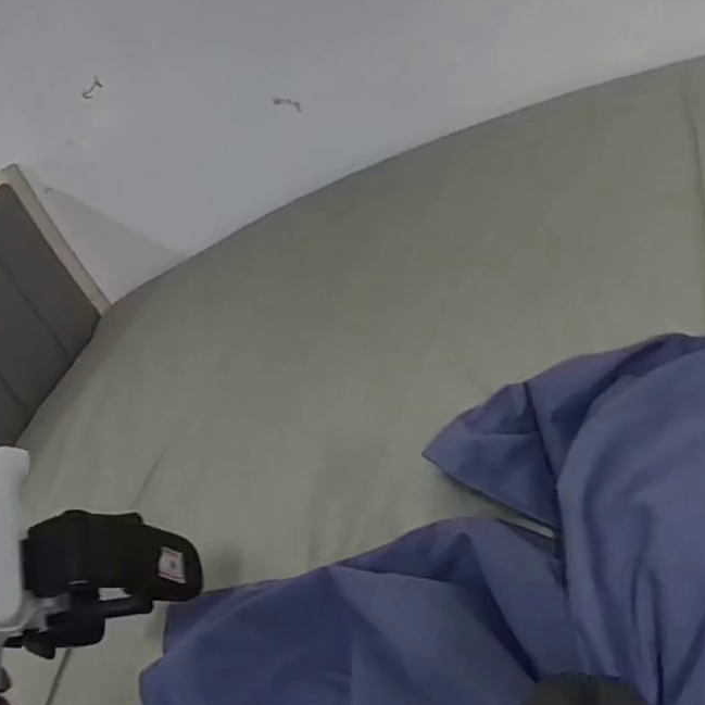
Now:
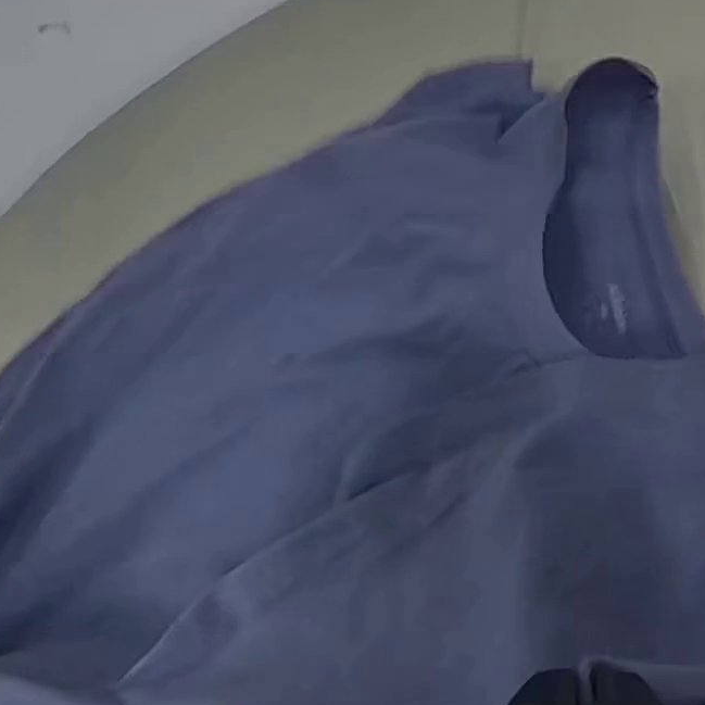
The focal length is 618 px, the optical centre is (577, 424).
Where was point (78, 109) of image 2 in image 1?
[287, 180]
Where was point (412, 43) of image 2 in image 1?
[612, 143]
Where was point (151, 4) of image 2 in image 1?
[371, 106]
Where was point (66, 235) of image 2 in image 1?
[297, 252]
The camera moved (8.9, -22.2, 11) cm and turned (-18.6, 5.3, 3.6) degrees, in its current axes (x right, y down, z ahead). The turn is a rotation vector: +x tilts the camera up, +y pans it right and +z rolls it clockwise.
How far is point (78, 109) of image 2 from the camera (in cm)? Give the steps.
In image 1: (287, 180)
Lens distortion: too large to triangulate
Depth ~ 62.3 cm
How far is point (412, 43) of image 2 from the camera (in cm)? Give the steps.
In image 1: (612, 143)
Lens distortion: too large to triangulate
Depth ~ 42.3 cm
